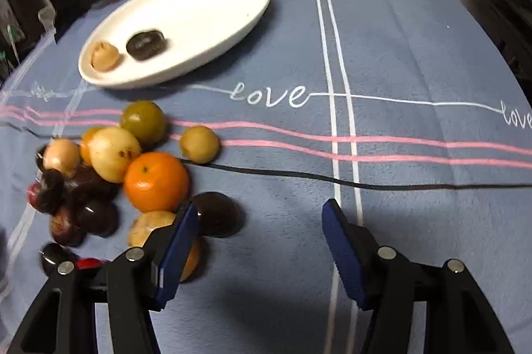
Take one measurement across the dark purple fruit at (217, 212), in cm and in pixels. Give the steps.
Physical span: about 2.8 cm
Edge pixels: (212, 191), (223, 236)
Span in pixels = sqrt((223 - 212)^2 + (236 - 191)^2) = 46 px
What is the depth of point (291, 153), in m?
0.170
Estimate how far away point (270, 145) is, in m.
0.175
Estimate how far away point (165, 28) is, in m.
0.294
